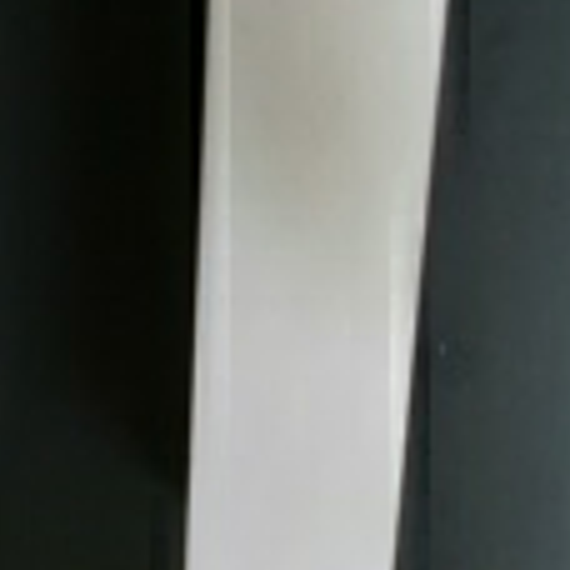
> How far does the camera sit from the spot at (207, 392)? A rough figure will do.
I'd estimate 4 inches.
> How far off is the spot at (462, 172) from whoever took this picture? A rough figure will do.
Roughly 5 inches from the viewpoint.
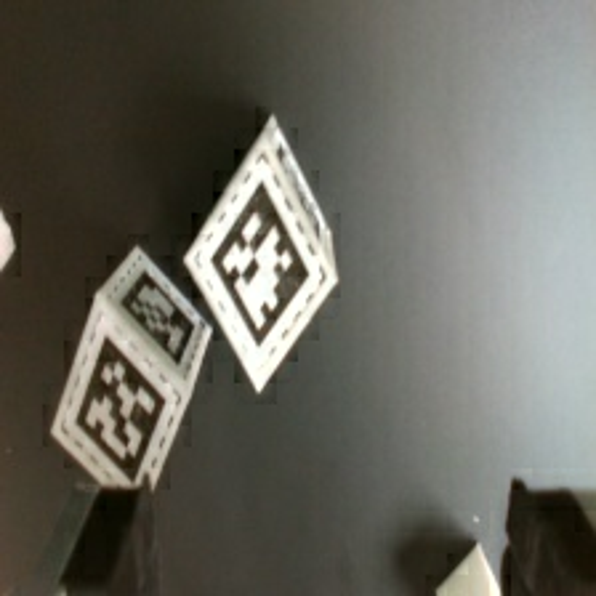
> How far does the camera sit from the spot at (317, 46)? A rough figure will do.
I'd estimate 5 inches.
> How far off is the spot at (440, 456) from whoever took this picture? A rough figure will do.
Roughly 6 inches from the viewpoint.
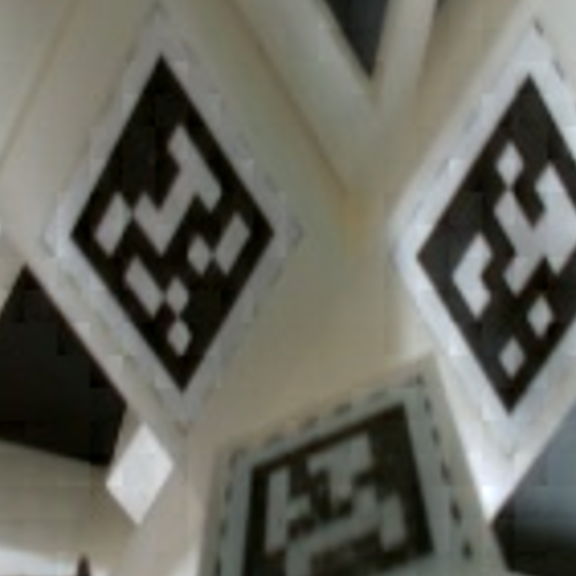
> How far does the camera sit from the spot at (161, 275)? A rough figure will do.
I'd estimate 4 inches.
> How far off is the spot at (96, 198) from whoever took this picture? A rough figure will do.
Roughly 3 inches from the viewpoint.
